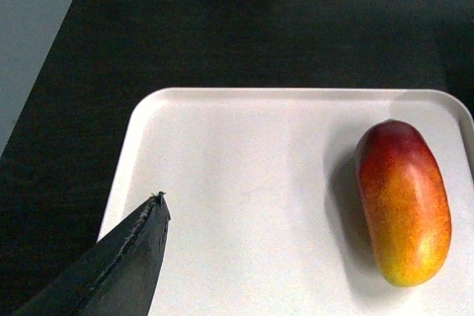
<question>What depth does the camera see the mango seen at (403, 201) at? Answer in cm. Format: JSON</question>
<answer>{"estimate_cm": 26.0}</answer>
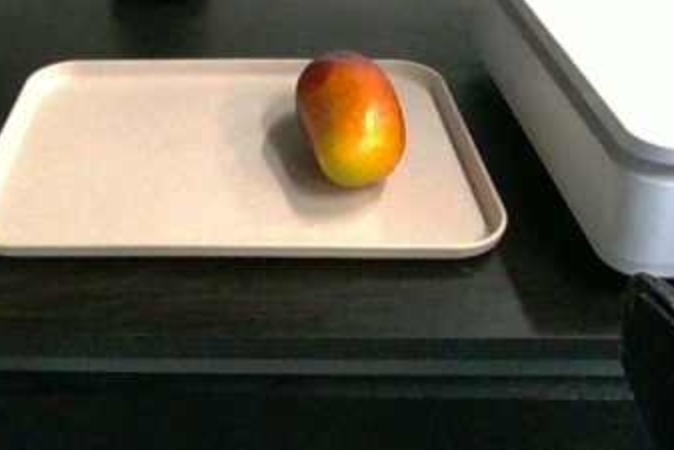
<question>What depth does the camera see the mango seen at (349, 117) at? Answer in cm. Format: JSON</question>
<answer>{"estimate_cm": 46.2}</answer>
